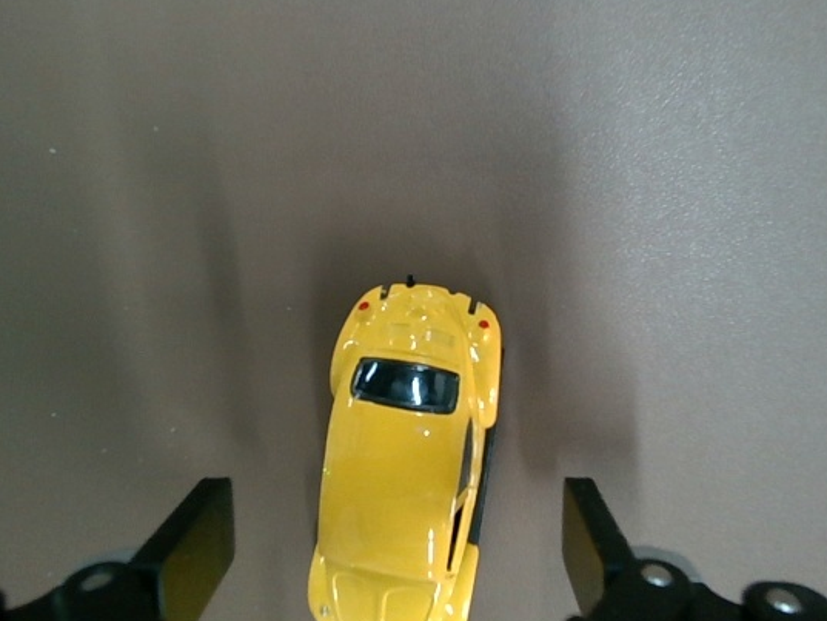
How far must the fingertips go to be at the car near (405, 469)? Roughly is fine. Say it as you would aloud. One inch
